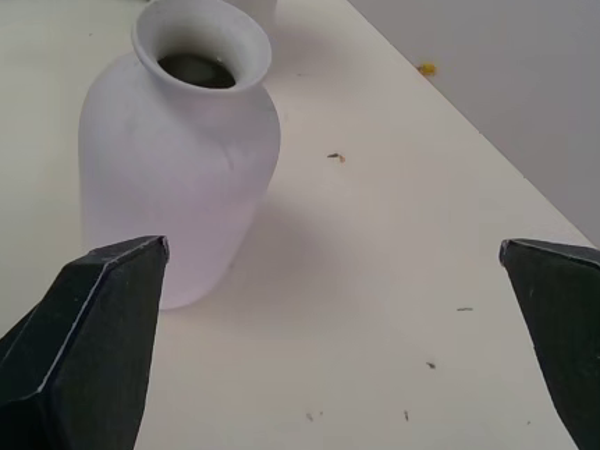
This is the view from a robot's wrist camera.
### Distance of the surface at (x=519, y=243) from the lens in cm? Round it. Format: JSON
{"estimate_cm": 10}

### Distance of the surface at (x=178, y=36) from the lens in cm? Round it. Format: JSON
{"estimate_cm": 19}

### Distance of the surface at (x=412, y=399) from the lens in cm? Round it. Format: JSON
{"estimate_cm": 27}

